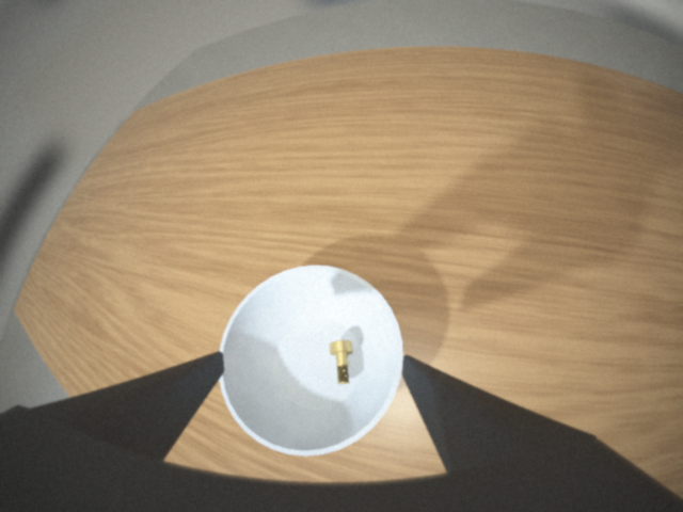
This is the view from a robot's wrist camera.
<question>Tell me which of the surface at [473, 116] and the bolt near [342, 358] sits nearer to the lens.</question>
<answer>the bolt near [342, 358]</answer>
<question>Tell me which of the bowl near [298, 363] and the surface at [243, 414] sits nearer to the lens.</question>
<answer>the surface at [243, 414]</answer>
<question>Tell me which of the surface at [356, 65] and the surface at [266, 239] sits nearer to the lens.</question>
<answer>the surface at [266, 239]</answer>
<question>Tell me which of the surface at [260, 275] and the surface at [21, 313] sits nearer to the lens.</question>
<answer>the surface at [260, 275]</answer>
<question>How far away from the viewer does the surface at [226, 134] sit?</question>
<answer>15.2 in</answer>
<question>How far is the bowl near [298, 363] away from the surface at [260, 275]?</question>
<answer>3.3 in</answer>
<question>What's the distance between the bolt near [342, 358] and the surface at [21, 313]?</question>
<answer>27.7 in</answer>
